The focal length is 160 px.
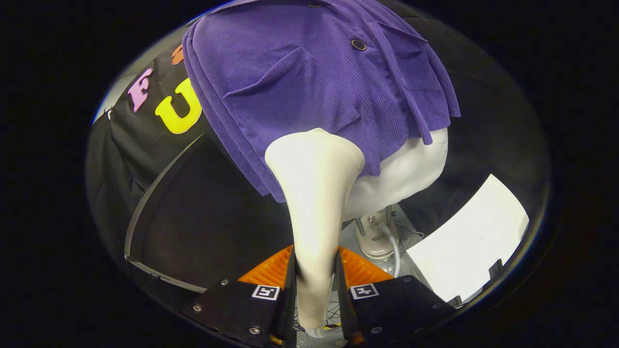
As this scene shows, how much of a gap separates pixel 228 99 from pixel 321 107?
0.116 m

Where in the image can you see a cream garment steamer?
[314,193]

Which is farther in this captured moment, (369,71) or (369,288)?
(369,71)

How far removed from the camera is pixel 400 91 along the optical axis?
0.463 feet

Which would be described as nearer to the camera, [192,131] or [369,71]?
[369,71]

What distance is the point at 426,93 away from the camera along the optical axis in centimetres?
14.4

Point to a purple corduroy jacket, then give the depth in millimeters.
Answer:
[300, 82], 146 millimeters

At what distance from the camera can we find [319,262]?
11.4 cm

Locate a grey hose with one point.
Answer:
(395, 248)

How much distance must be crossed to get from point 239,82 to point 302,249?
8.57 inches

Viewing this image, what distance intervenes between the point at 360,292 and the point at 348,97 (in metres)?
0.196

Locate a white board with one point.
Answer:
(468, 246)

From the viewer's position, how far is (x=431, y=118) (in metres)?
0.165

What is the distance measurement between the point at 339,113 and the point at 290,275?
0.597 feet

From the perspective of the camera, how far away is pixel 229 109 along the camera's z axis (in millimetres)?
159

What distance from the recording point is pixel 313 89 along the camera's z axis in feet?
0.495

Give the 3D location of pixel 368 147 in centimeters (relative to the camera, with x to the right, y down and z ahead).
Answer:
(6.3, -4.5, 17.5)

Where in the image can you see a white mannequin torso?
(411, 169)

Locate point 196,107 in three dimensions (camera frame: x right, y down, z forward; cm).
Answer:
(-58.5, -41.8, 54.1)

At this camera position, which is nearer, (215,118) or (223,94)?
(223,94)

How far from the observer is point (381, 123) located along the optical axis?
16.4 centimetres

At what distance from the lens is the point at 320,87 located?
149mm
